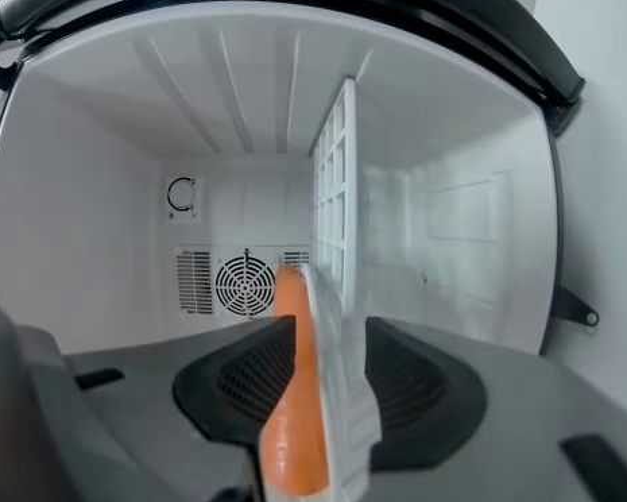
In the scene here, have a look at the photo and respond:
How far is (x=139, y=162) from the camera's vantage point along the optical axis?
188 millimetres

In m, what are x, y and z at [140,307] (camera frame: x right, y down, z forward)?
(-0.218, 0.077, 0.217)

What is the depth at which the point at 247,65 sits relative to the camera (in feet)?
0.303

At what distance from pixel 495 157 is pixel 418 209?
134 mm

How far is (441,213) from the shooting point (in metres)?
0.233

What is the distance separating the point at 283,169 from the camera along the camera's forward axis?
26.2cm

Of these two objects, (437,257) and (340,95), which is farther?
(437,257)

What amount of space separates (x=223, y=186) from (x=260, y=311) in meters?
0.176

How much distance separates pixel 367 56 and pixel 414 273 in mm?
283

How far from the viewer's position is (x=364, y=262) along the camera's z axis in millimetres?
296

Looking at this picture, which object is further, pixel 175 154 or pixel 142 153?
pixel 175 154

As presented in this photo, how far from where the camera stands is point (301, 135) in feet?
0.634

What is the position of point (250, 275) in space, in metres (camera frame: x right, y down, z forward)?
(-0.084, 0.034, 0.267)

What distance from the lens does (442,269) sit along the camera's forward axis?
0.782ft

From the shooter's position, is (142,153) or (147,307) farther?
(147,307)

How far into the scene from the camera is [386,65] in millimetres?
90

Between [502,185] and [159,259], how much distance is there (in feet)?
1.372
